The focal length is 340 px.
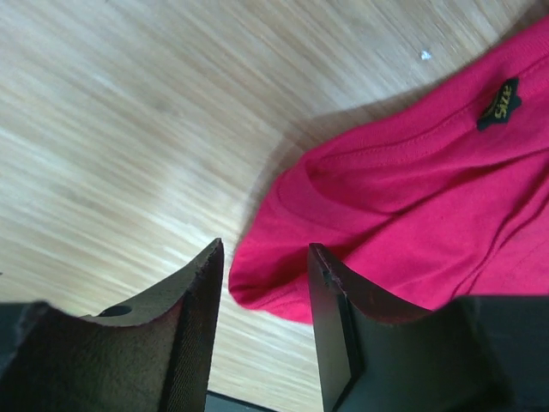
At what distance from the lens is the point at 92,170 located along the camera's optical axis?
5.95 inches

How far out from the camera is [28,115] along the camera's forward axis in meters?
0.134

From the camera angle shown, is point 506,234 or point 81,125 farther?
point 506,234

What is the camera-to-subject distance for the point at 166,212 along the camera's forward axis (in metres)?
0.167

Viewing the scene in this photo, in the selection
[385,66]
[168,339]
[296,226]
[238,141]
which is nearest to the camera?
[168,339]

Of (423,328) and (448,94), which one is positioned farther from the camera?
(448,94)

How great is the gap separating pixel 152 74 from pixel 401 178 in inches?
4.32

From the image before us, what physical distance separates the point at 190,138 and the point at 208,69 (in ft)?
0.100

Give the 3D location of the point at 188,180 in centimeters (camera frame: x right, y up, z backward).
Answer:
(-4.0, 1.2, -15.5)

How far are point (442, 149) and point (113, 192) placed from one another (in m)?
0.149

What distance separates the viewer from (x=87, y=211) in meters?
0.167

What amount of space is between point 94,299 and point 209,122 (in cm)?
15.2

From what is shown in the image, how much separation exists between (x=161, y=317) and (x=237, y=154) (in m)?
0.089

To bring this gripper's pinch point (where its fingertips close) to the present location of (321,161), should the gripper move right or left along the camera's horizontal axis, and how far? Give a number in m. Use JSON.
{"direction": "right", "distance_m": 0.023}

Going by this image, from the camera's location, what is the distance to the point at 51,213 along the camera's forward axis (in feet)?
0.551

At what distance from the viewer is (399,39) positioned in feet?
0.379

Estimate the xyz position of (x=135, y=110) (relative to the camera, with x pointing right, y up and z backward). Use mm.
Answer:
(-56, 39, -133)

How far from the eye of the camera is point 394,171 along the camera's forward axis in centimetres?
14.6

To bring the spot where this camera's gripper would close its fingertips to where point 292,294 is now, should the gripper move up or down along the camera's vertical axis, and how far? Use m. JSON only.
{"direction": "down", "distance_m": 0.032}

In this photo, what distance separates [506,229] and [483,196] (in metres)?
0.027

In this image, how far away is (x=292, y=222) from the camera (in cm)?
16.5

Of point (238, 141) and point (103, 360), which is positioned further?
point (238, 141)

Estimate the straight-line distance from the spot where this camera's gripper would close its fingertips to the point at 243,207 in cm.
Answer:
2.7

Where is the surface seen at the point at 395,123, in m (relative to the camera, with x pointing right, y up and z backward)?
(0.047, 0.033, -0.132)

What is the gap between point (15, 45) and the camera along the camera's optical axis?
11.7cm

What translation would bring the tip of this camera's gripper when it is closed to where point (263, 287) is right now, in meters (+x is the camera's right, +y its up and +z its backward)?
(-0.003, -0.028, -0.047)

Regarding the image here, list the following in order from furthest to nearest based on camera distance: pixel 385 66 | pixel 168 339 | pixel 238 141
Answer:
1. pixel 238 141
2. pixel 385 66
3. pixel 168 339
